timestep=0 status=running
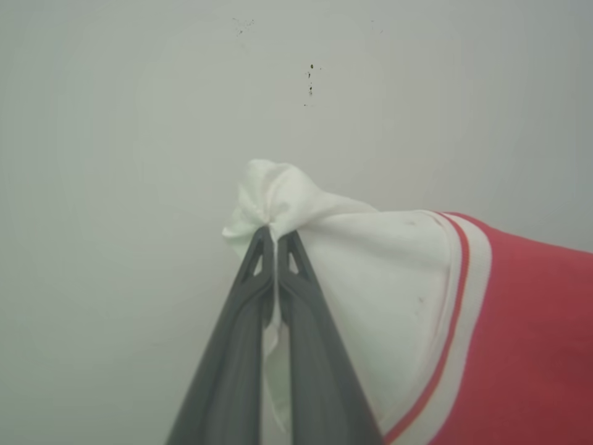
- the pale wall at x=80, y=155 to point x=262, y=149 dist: 0.217 meters.
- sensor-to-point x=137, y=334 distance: 0.408 meters.
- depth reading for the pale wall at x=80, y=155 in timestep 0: 0.346 meters.
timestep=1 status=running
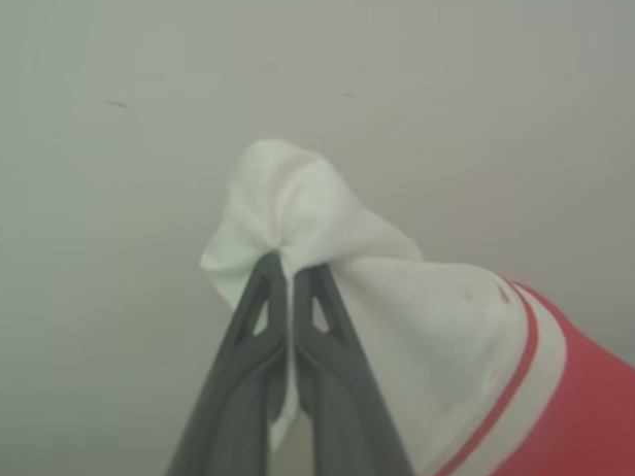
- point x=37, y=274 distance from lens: 0.308 meters.
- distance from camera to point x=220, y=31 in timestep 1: 0.249 meters.
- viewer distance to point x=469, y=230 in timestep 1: 0.307 meters.
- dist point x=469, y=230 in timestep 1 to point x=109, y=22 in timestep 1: 0.228 meters.
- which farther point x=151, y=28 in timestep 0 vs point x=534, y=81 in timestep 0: Point x=534, y=81 in timestep 0.
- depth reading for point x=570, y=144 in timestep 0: 0.443 meters.
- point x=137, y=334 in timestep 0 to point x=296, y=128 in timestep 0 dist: 0.348 meters.
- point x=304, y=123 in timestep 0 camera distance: 0.378 meters.
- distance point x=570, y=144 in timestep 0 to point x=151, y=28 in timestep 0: 0.601 meters.
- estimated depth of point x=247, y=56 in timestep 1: 0.254 meters.
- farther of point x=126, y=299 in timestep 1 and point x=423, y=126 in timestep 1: Point x=126, y=299 in timestep 1.
